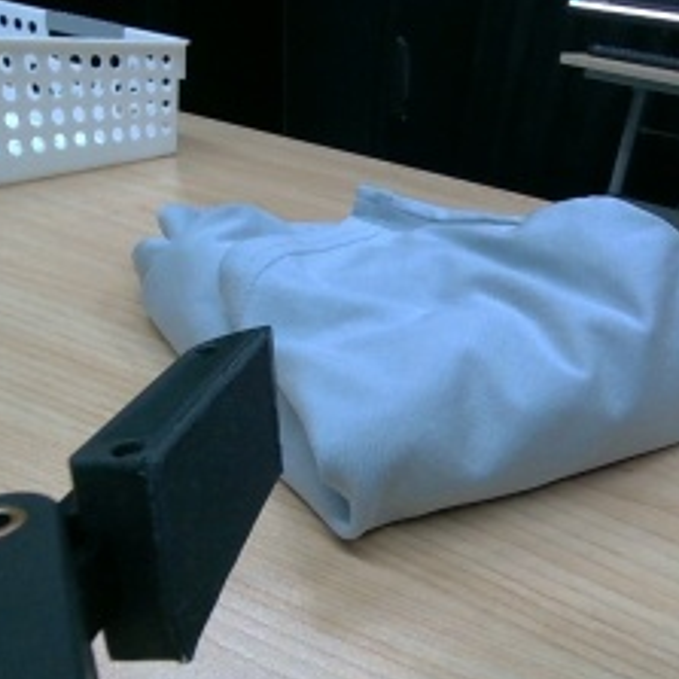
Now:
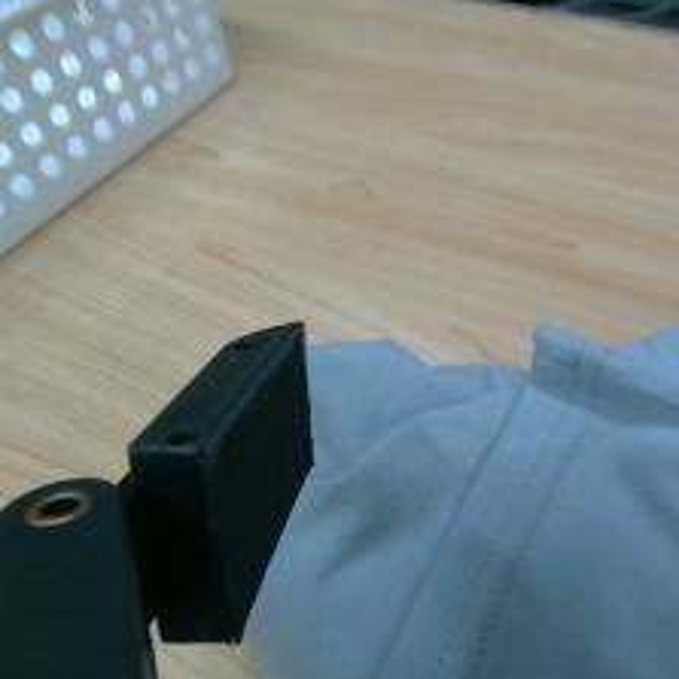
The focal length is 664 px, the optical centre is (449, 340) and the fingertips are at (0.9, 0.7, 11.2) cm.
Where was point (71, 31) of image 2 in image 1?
[63, 70]
